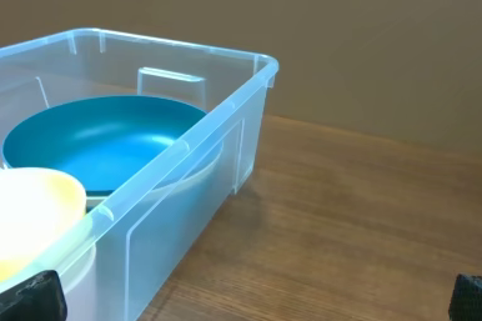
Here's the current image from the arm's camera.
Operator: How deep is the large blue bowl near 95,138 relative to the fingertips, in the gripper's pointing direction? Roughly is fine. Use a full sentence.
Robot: Only counting the approach direction, the large blue bowl near 95,138 is forward of the fingertip plane by 34 cm.
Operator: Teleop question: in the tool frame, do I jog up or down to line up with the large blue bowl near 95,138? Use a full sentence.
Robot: For pointing at the large blue bowl near 95,138, the required vertical shift in gripper coordinates is down.
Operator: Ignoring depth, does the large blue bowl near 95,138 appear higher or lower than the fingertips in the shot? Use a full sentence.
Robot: In the shot, the large blue bowl near 95,138 appears higher than the fingertips.
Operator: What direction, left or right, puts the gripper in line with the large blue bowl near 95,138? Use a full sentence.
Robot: Measured against the claw, the large blue bowl near 95,138 lies left.
